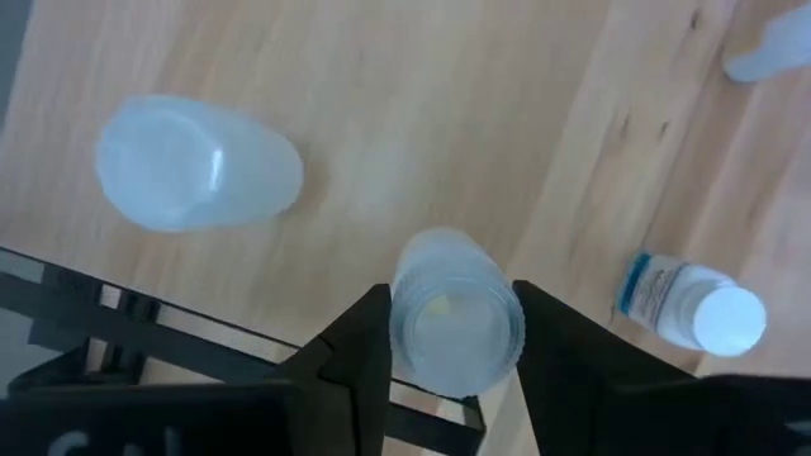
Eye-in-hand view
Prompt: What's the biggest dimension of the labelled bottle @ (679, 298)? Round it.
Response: 0.09 metres

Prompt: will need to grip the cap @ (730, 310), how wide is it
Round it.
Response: 0.04 metres

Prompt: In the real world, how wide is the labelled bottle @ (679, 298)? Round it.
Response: 0.05 metres

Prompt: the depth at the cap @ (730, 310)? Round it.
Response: 0.22 metres

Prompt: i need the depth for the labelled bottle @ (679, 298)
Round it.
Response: 0.23 metres

